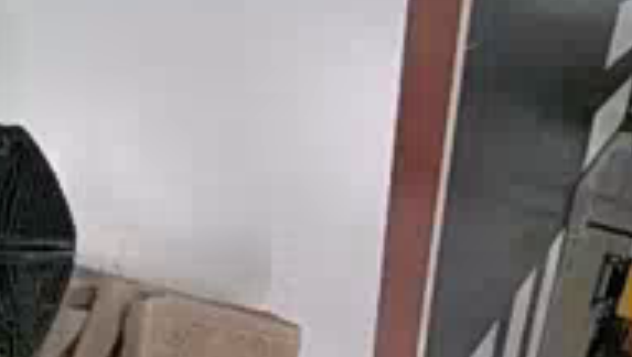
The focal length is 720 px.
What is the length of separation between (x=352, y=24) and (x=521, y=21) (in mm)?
3541

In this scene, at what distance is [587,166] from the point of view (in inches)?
258.01

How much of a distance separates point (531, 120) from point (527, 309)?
1.97 m

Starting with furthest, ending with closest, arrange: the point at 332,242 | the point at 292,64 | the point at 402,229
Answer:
the point at 402,229 → the point at 332,242 → the point at 292,64

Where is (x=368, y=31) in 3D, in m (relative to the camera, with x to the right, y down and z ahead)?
(0.035, -0.097, 0.488)

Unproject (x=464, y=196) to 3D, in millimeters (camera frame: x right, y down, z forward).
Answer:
(759, 99, 3671)

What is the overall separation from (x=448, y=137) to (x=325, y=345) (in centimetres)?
278.7

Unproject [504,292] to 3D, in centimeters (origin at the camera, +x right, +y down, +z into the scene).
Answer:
(131.4, 80.1, 494.7)

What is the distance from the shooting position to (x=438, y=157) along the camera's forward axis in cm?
322.9

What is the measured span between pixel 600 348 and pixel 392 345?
24.984ft

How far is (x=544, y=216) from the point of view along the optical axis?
5490mm

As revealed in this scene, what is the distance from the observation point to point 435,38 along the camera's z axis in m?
2.89

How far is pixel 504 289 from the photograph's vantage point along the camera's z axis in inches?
194.05

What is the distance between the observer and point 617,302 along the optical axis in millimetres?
9403

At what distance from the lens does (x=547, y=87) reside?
458.3 centimetres

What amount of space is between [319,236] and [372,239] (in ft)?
0.32

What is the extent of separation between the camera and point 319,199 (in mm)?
491

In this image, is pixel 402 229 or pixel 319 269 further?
pixel 402 229

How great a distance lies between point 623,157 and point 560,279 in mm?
2168

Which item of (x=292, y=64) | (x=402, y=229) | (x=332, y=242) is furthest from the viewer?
(x=402, y=229)

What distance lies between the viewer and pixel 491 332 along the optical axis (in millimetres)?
4922

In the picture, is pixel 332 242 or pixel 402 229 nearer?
pixel 332 242
